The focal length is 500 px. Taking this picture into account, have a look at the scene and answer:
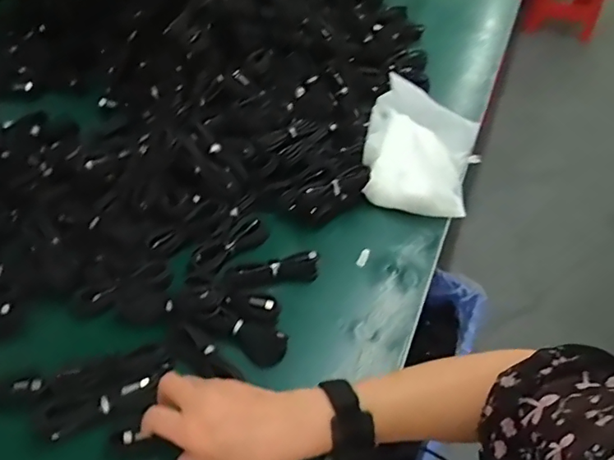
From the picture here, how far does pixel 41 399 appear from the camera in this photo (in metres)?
0.469

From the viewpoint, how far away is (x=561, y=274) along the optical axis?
1984mm

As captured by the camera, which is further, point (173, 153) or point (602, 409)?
point (173, 153)

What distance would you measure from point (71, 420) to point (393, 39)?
81.7 cm

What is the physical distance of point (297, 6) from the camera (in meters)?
0.775

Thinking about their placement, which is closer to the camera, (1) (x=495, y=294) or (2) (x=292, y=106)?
(2) (x=292, y=106)

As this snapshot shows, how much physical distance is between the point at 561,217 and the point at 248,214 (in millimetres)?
1567

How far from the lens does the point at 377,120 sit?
759 millimetres

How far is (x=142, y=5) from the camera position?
782 mm

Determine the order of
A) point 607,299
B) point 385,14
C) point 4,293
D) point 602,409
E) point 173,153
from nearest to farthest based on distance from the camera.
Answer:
point 602,409 < point 4,293 < point 173,153 < point 385,14 < point 607,299

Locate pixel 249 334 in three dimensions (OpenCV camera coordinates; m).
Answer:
(-0.061, 0.110, 0.526)

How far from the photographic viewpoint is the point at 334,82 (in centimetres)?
80.3

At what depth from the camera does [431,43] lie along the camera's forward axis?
1.330 meters

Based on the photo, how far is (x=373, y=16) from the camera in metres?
0.972

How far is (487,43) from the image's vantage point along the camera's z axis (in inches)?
42.75

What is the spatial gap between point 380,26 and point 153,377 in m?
0.755

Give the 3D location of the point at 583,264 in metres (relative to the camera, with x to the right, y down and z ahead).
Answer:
(1.051, 0.133, 1.893)

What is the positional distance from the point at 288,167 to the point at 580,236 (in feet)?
5.070

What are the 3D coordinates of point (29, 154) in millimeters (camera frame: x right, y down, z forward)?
(-351, -95, 633)

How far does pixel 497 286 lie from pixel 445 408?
185.6cm

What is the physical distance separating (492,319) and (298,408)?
202.0 cm

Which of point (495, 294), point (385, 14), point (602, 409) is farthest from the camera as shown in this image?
point (495, 294)

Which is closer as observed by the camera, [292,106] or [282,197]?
[282,197]
